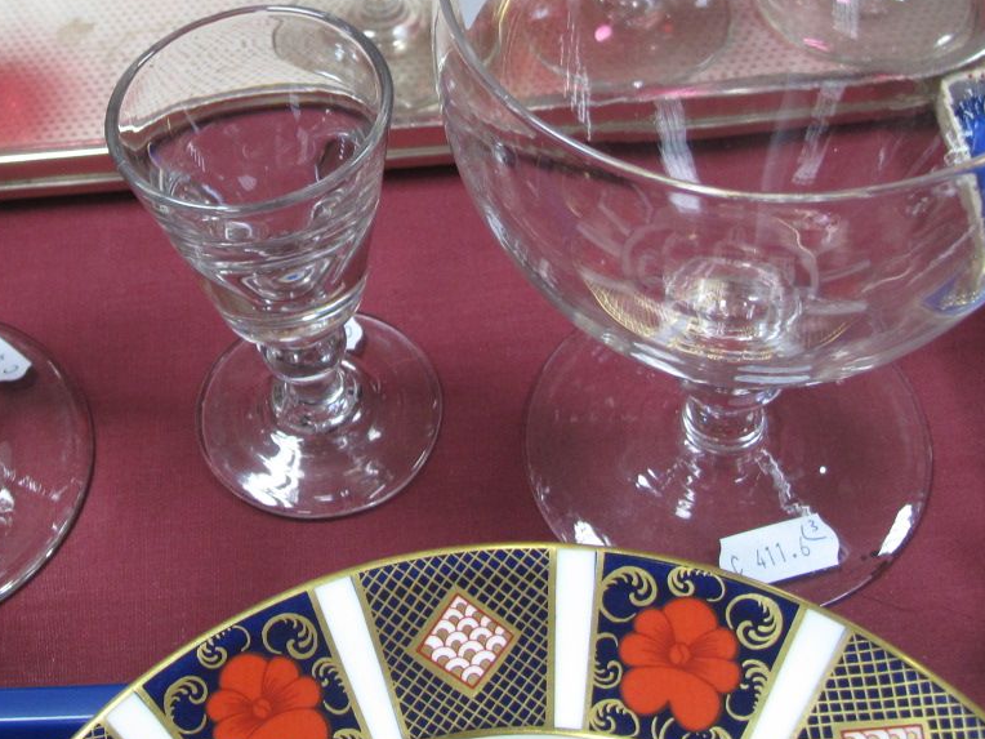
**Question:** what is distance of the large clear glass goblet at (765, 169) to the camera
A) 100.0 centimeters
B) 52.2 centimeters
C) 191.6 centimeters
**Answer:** B

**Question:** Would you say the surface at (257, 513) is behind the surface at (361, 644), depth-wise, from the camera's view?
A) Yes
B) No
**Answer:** A

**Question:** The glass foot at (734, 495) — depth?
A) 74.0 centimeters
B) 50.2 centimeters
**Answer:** B

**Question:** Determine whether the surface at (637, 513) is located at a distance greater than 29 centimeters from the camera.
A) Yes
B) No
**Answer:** A

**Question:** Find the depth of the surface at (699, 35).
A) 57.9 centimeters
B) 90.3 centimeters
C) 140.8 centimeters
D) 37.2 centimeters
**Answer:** A

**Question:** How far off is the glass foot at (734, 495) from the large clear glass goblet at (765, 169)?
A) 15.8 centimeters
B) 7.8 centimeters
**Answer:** B

